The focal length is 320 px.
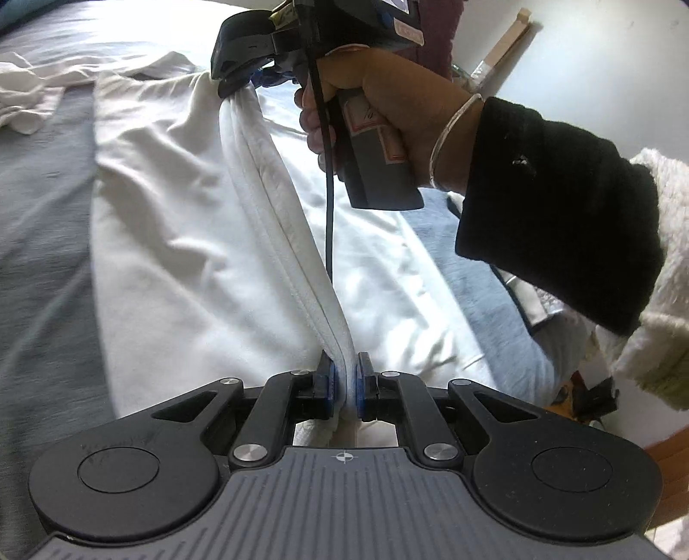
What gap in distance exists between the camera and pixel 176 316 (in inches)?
8.07

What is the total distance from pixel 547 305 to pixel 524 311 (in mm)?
42

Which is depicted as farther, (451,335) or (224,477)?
(451,335)

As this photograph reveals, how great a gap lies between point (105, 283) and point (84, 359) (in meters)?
0.063

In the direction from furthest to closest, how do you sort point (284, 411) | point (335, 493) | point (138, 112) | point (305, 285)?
point (138, 112) > point (305, 285) > point (284, 411) > point (335, 493)

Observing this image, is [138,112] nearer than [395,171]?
No

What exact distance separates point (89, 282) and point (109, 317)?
35mm

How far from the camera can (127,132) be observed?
0.869 feet

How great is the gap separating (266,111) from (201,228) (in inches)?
11.68

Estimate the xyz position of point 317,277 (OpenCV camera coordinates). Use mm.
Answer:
(-14, -3, 144)

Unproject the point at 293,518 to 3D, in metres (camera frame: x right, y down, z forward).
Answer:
(-0.009, 0.039, 0.043)

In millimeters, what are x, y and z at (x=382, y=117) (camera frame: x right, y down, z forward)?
(19, -91, 158)

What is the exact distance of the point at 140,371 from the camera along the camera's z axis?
173 millimetres

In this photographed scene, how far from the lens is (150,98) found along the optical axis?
0.319 m

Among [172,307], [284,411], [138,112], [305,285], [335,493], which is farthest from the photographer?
[138,112]

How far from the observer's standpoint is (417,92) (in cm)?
14.2

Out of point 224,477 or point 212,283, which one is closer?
point 224,477

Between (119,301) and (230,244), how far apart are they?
4.11 inches

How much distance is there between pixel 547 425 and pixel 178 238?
0.859 feet

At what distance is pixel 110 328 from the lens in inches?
6.95

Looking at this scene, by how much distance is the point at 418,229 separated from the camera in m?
0.439

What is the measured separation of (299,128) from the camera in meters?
0.449

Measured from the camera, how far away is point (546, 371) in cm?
40.9
